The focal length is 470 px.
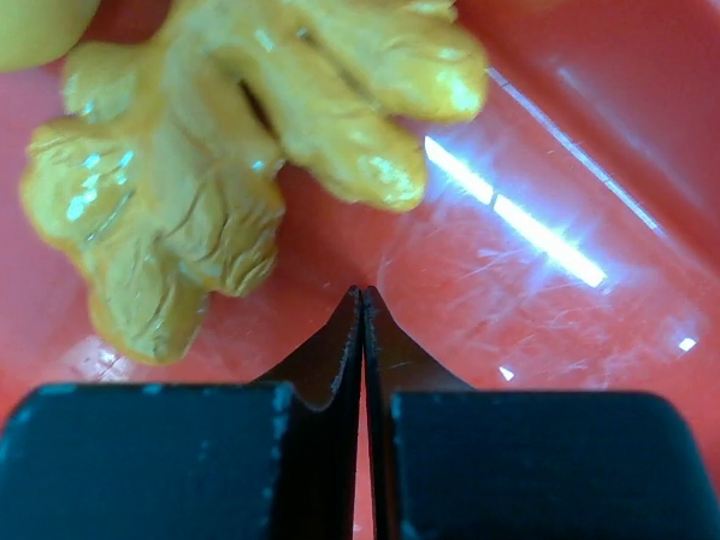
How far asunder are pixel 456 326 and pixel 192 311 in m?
0.080

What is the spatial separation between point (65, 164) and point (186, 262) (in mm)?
37

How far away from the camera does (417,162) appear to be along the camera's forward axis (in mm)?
119

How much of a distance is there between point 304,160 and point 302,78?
0.77 inches

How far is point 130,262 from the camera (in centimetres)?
12.0

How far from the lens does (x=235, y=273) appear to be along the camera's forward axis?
12.4 centimetres

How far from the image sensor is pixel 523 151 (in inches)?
5.28

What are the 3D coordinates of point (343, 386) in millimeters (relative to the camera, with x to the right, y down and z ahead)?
(-3, 22, 90)

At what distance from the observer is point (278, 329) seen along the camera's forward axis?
0.153 meters

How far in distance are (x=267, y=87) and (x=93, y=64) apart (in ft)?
0.141

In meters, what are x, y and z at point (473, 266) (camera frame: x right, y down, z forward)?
(0.035, -0.001, 0.144)

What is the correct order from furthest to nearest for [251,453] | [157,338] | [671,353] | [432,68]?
[671,353], [157,338], [432,68], [251,453]

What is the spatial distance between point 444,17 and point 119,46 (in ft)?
0.260

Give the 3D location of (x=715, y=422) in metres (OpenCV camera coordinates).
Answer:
(0.120, 0.052, 0.157)

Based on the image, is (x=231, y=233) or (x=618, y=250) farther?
(x=618, y=250)

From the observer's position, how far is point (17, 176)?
0.142m

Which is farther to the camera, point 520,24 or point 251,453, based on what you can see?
point 520,24

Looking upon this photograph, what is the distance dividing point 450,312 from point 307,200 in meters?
0.057

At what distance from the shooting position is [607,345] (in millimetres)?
150

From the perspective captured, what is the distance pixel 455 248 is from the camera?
0.143 metres

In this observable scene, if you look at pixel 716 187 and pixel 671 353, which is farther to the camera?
pixel 671 353

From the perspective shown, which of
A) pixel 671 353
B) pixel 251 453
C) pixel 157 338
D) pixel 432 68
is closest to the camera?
pixel 251 453

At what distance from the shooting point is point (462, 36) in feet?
0.350
